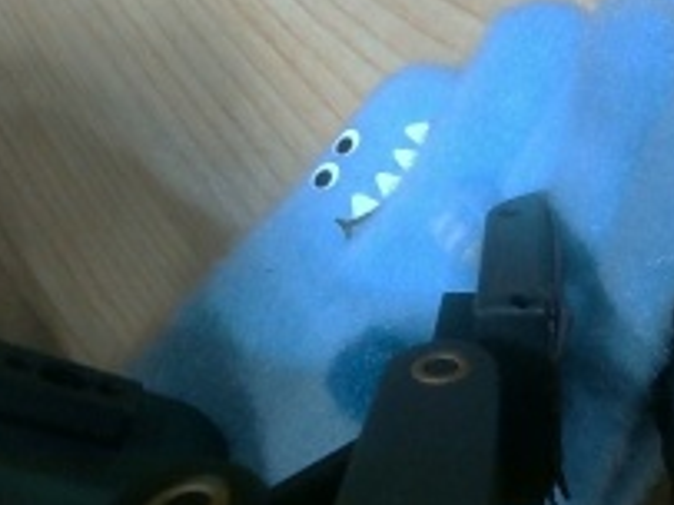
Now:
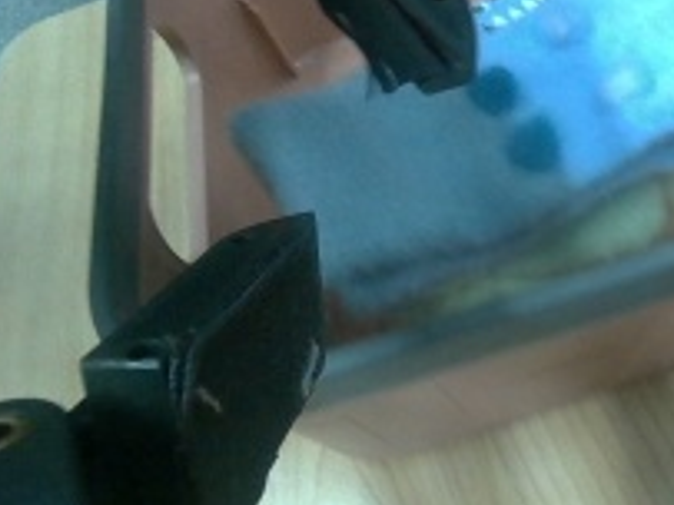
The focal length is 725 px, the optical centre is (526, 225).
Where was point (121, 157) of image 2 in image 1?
out of view
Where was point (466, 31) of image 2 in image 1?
moved
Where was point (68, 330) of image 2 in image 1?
out of view
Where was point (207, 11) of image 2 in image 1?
out of view
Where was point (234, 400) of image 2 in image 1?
on the gripper
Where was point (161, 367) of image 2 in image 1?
on the gripper
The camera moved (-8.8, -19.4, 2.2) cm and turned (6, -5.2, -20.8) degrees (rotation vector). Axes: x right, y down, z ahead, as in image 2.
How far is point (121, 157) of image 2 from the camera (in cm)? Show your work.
Match in image 1: out of view, so can't triangulate
Depth ≈ 16.8 cm
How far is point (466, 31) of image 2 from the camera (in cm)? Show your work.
Match in image 1: it moved, so can't triangulate
Depth ≈ 9.4 cm
